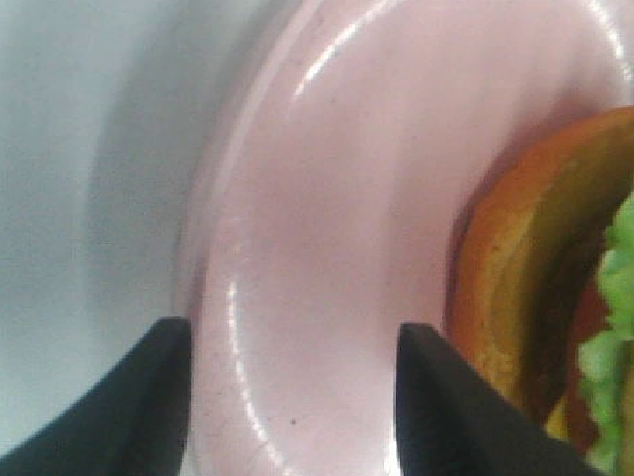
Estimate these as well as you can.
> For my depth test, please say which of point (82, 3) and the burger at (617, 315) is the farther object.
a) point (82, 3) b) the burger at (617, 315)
b
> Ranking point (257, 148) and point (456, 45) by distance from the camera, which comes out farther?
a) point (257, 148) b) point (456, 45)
b
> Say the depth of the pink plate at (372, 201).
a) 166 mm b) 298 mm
a
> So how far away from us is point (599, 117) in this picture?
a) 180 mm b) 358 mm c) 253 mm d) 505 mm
a
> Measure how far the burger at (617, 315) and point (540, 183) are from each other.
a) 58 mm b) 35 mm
b
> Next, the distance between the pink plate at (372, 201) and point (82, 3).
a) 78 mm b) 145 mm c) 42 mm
a
